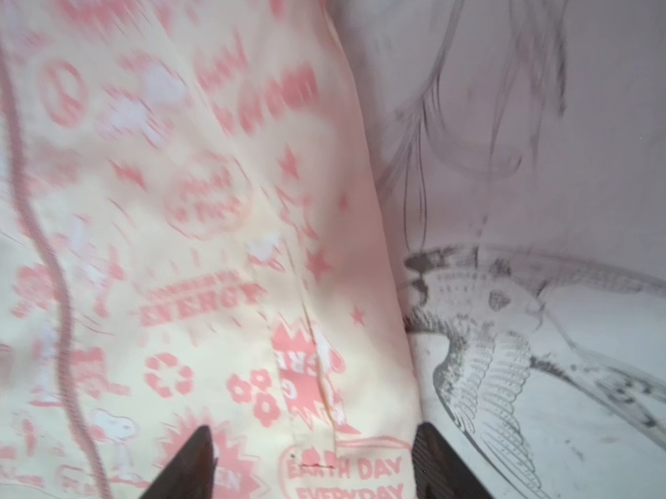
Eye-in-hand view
From the fingertips, how far forward (along the gripper axis) is the pink peace sign at <62, 87>?
~13.3 centimeters.

Aligning with the pink peace sign at <62, 87>. Lateral correction? Vertical correction?
13.7 centimeters left, 8.6 centimeters up.

